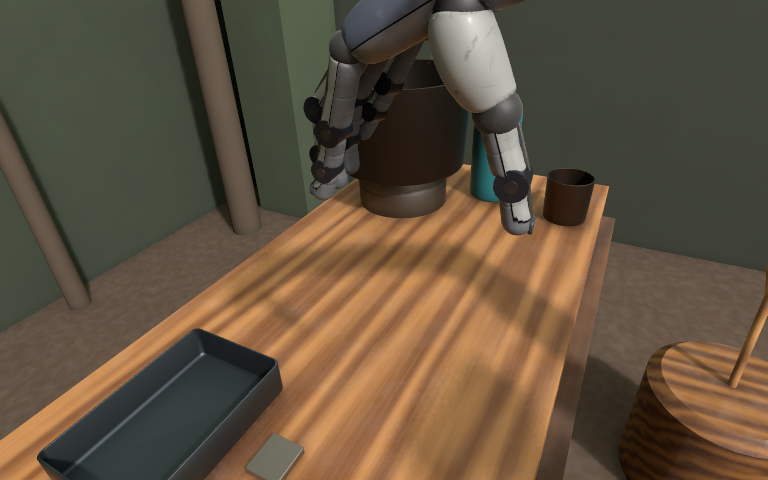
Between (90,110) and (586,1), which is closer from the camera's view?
(586,1)

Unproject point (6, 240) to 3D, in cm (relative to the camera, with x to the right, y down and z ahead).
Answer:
(-172.5, 0.2, 210.4)

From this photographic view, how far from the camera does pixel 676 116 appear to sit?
219.7cm

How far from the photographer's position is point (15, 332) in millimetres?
2158

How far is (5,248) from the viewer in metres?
2.107

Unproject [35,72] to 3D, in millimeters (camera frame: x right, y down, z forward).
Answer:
(-1562, -751, 2064)

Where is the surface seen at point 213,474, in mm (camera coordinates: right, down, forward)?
(-187, 258, 506)

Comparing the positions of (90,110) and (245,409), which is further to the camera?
(90,110)

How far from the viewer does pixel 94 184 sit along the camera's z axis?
2.406 meters

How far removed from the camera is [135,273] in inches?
100.06

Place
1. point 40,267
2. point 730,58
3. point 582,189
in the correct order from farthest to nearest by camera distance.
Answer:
point 40,267 → point 730,58 → point 582,189

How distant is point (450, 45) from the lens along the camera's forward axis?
0.186 metres

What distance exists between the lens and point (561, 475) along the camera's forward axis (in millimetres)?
573

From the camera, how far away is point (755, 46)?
6.381 feet

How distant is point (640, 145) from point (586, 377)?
4.104ft

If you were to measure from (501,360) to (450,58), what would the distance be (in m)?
0.522

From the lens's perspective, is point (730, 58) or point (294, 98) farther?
point (294, 98)

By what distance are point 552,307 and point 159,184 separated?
2623 mm

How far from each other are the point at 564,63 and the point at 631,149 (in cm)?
55.8

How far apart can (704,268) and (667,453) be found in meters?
1.491

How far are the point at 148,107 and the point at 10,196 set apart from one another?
2.716ft

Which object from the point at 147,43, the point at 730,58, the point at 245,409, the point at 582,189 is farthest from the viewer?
the point at 147,43

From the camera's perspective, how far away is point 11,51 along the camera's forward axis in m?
1.969
